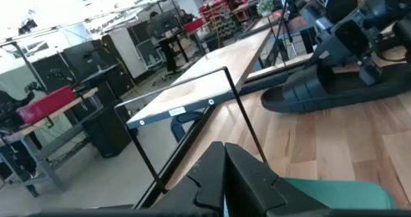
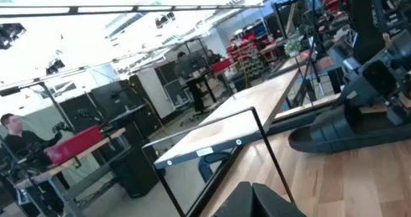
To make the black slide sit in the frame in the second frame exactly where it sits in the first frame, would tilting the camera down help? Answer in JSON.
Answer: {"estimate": "yes"}
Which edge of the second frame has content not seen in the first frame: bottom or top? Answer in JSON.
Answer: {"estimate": "top"}
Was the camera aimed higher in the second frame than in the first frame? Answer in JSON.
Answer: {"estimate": "yes"}
